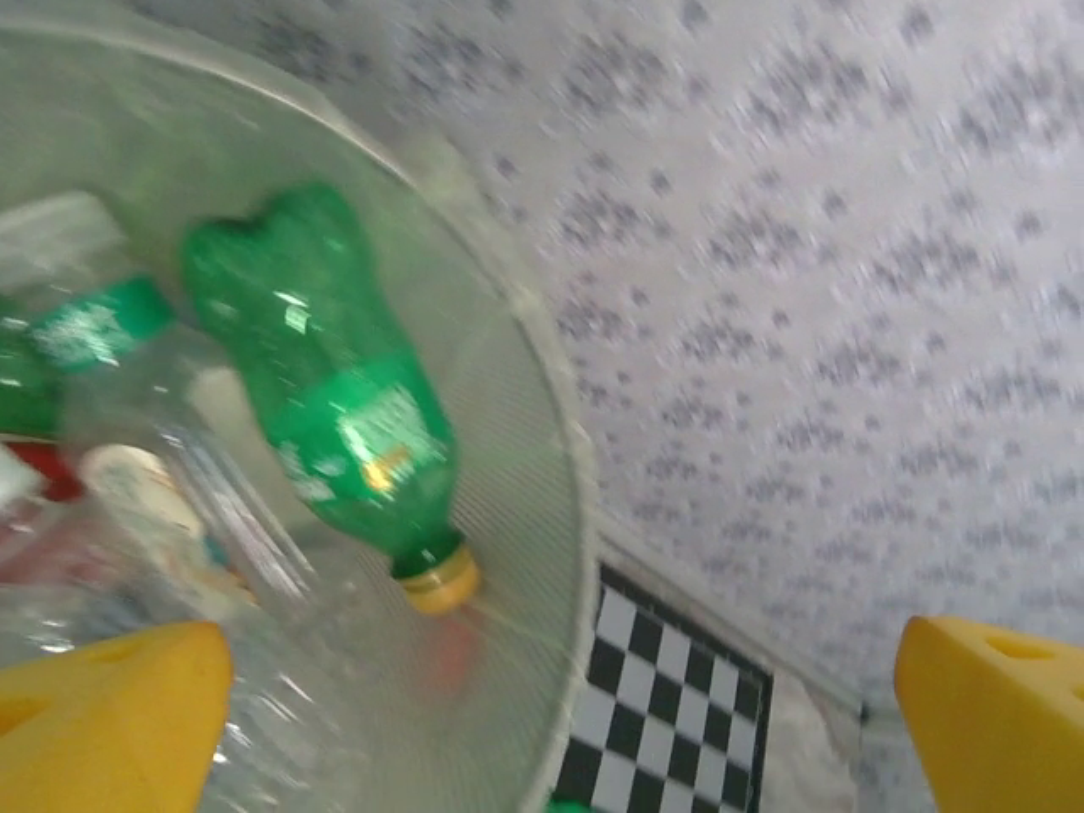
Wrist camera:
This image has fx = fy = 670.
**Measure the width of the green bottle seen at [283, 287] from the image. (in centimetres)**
5.7 cm

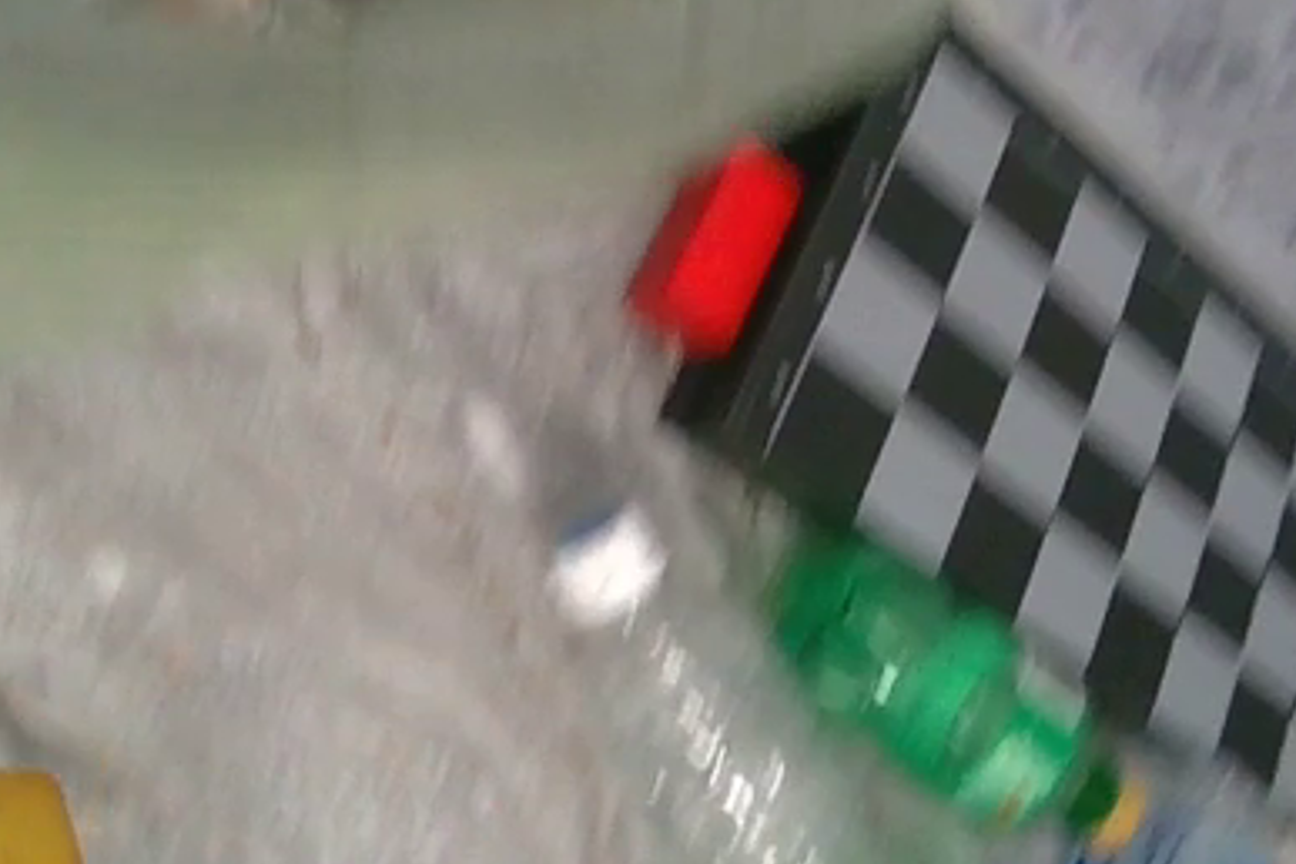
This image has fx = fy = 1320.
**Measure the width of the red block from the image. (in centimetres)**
3.9 cm

